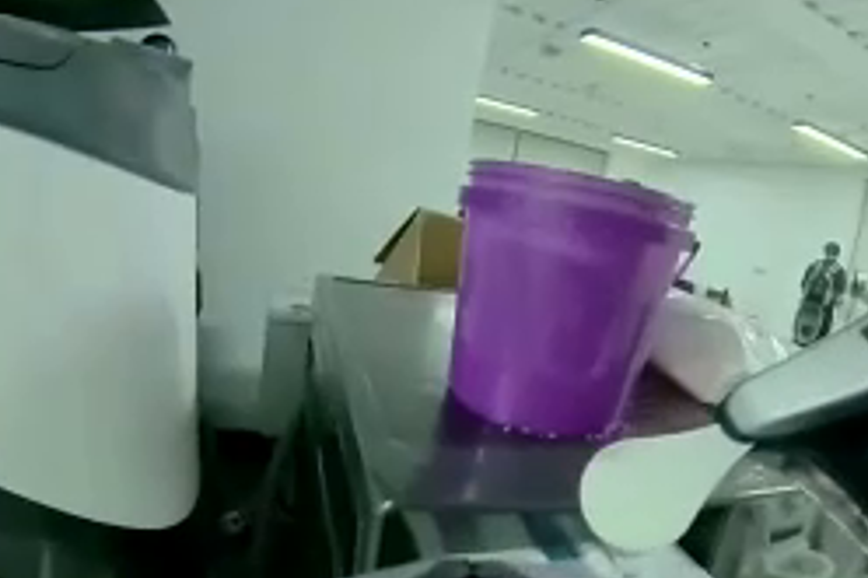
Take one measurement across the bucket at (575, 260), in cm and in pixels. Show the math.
Real size ≈ 12.5 cm
Edge pixels: (460, 284), (648, 322)
Size in the image = sqrt((648 - 460)^2 + (322 - 284)^2) = 192 px
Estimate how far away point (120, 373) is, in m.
0.34
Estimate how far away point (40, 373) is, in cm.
29.0
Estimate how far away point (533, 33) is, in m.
3.67
